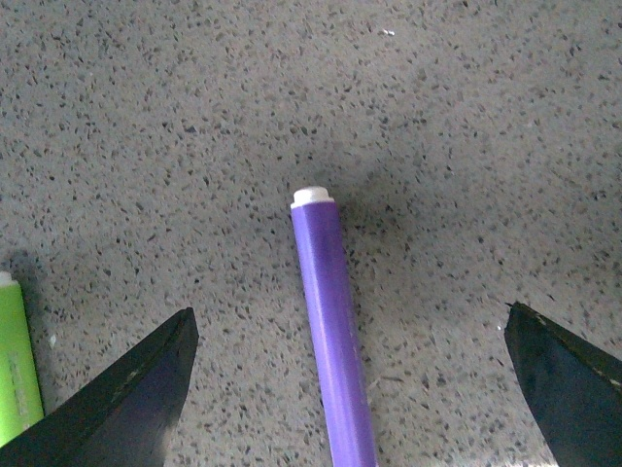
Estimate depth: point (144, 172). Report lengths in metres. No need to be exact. Point (144, 172) sits about 0.15 m away.
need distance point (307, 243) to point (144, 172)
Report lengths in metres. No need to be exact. Looks like 0.07 m.
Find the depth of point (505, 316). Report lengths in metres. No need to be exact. Roughly 0.14 m.
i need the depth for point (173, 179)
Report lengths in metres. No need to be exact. Point (173, 179) sits about 0.15 m away.
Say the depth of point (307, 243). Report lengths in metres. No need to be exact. It's 0.13 m away.
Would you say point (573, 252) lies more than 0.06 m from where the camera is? Yes.
